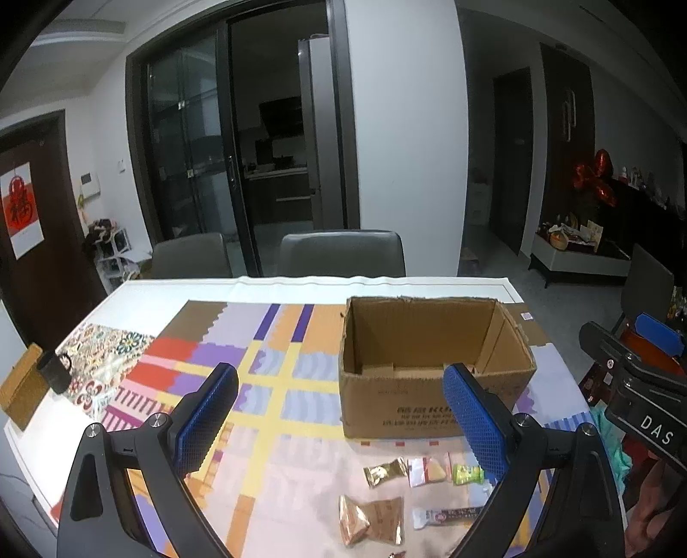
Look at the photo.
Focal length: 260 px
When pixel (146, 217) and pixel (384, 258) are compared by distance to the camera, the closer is pixel (384, 258).
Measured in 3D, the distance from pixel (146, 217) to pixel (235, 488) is 78 inches.
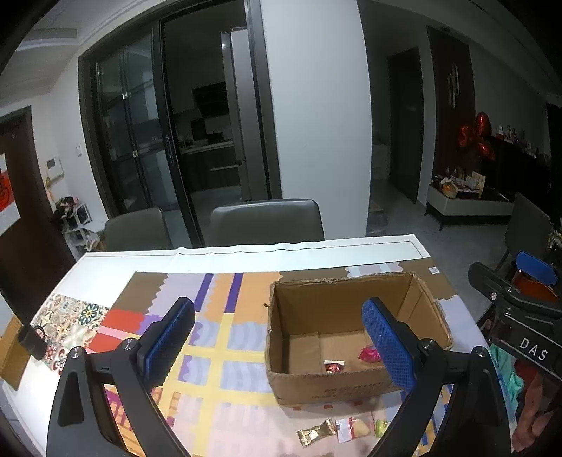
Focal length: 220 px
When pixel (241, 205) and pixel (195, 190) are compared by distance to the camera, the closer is pixel (241, 205).
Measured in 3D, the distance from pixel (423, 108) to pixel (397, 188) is 54 inches.
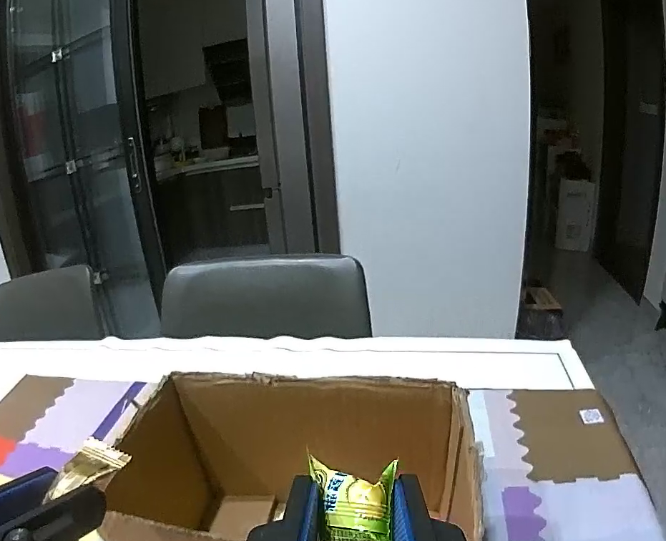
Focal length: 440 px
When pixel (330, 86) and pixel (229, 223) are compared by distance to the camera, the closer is pixel (330, 86).
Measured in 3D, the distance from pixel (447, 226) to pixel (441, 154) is 9 inches.
